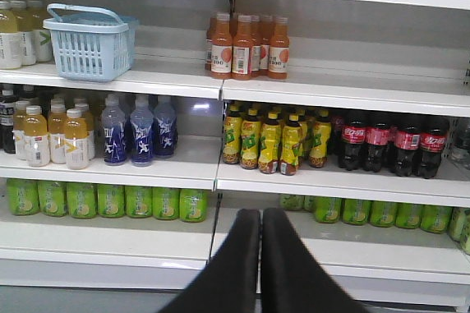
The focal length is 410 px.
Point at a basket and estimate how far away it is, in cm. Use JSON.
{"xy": [94, 39], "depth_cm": 107.8}
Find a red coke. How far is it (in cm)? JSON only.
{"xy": [355, 128], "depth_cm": 137.5}
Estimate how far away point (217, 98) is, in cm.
118.4
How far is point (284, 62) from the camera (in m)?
1.351
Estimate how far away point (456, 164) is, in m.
1.563
